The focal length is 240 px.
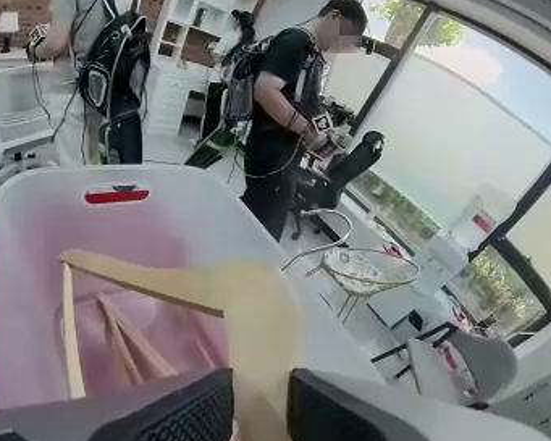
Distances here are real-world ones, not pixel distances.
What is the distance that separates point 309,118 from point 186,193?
2.739 ft

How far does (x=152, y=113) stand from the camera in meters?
2.672

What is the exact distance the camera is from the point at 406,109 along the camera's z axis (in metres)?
2.326

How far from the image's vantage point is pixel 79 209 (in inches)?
9.07

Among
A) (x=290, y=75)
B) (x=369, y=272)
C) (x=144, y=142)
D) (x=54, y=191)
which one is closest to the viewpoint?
(x=54, y=191)

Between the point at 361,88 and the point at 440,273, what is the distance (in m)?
2.187

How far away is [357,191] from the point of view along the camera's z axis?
2.801m

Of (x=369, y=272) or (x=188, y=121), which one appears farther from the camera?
(x=188, y=121)

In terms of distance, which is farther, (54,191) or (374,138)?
(374,138)

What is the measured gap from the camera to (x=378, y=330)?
1.874 meters

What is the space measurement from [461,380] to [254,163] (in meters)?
2.247

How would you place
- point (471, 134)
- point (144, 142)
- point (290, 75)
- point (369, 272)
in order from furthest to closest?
point (144, 142) > point (471, 134) > point (369, 272) > point (290, 75)

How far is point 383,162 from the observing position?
8.417 ft

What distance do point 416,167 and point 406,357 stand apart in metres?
1.826

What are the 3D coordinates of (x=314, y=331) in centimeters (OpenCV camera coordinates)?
(3.8, 10.7, 22.1)

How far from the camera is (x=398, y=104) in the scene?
237.4cm

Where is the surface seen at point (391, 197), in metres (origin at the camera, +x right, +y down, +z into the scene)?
(1.260, -0.263, 2.546)

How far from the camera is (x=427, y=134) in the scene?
87.47 inches

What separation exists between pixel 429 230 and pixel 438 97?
133.0 centimetres

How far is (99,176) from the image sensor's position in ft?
0.761

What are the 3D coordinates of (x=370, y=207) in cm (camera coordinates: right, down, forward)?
(105.3, -15.6, 263.7)

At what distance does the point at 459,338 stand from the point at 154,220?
1.730 metres

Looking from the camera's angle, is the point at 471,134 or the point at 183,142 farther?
the point at 183,142
